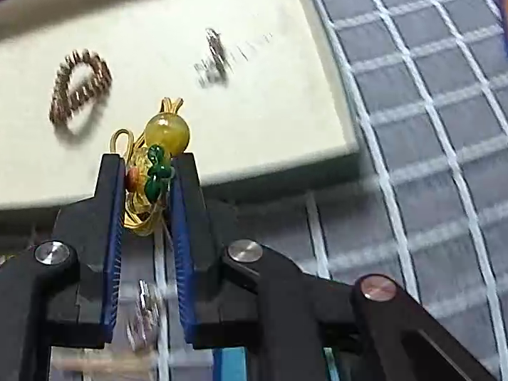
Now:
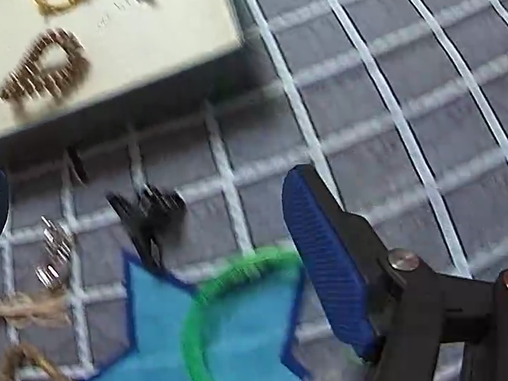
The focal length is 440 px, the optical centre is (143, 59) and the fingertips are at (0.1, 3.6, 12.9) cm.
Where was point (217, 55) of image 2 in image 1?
[336, 152]
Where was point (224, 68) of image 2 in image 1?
[336, 163]
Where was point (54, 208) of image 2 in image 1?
[145, 270]
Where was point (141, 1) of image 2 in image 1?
[241, 68]
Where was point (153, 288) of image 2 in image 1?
[241, 358]
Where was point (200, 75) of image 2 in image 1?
[314, 166]
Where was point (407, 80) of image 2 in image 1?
[485, 190]
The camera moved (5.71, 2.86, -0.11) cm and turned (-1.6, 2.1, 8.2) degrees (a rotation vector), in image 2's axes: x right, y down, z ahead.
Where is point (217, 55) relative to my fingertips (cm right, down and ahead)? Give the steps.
Match in image 1: (336, 152)
Lens distortion: too large to triangulate
Depth ~ 19.8 cm
Right of the camera = (x - centre x) * depth / focal length = (217 - 143) * 19.8 / 440 = 3.3 cm
Down from the camera = (y - centre y) * depth / focal length = (55 - 59) * 19.8 / 440 = -0.2 cm
Offset = (right, down, depth) - fingertips = (3.3, -0.2, 19.8) - (0.1, 3.6, 12.9) = (3.2, -3.8, 6.9) cm
Between the fingers? no
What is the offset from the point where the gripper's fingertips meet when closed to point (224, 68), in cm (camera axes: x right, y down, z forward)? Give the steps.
Match in image 1: (336, 163)
Lens distortion: too large to triangulate
Depth ~ 20.6 cm
Right of the camera = (x - centre x) * depth / focal length = (224 - 143) * 20.6 / 440 = 3.8 cm
Down from the camera = (y - centre y) * depth / focal length = (68 - 59) * 20.6 / 440 = 0.4 cm
Offset = (right, down, depth) - fingertips = (3.8, 0.4, 20.6) - (0.1, 3.6, 12.9) = (3.7, -3.2, 7.7) cm
Between the fingers? no
